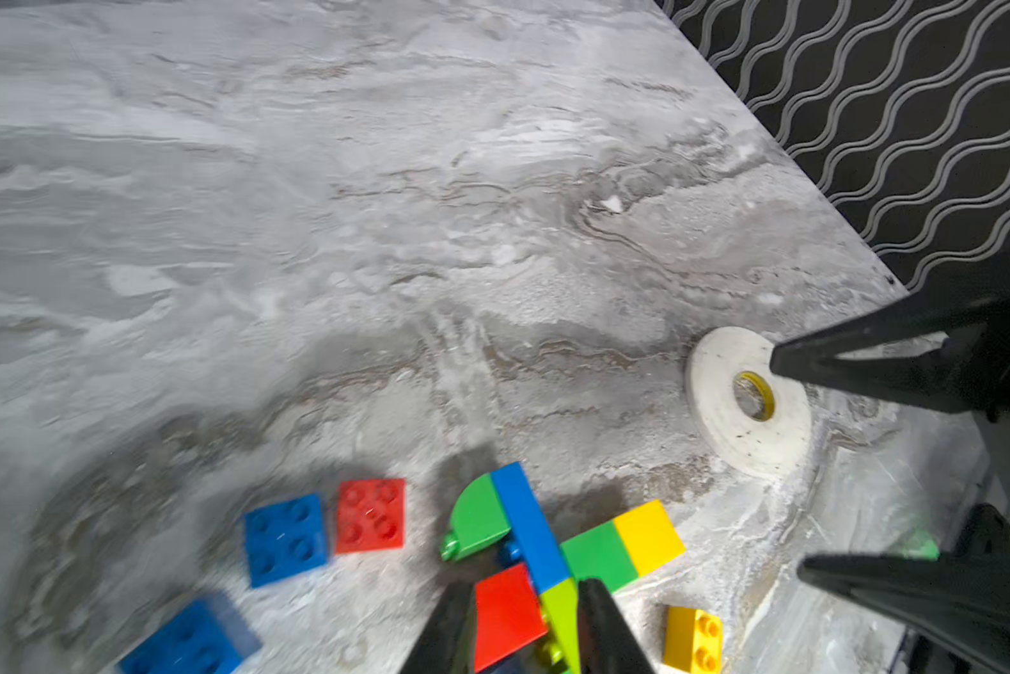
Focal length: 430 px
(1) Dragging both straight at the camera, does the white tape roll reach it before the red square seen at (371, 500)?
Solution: no
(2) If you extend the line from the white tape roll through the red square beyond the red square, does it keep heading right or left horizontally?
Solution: left
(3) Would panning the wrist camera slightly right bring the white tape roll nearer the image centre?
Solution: yes
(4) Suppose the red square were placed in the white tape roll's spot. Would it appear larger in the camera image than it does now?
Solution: no
